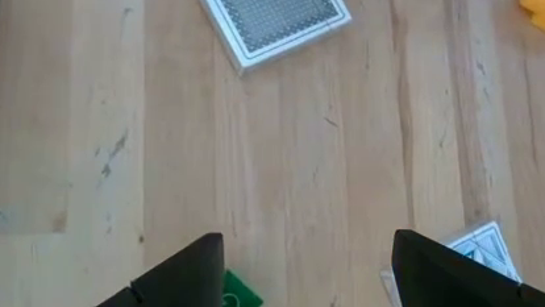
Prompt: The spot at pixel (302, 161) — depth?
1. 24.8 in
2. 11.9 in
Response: 2

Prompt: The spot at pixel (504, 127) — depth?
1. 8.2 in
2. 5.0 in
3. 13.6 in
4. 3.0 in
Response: 3

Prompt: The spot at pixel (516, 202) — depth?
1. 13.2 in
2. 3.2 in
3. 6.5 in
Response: 1

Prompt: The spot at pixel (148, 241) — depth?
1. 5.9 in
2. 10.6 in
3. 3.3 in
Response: 2

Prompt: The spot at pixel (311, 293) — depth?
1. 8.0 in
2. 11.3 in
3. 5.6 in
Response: 2

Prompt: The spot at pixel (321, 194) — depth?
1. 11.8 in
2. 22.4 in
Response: 1

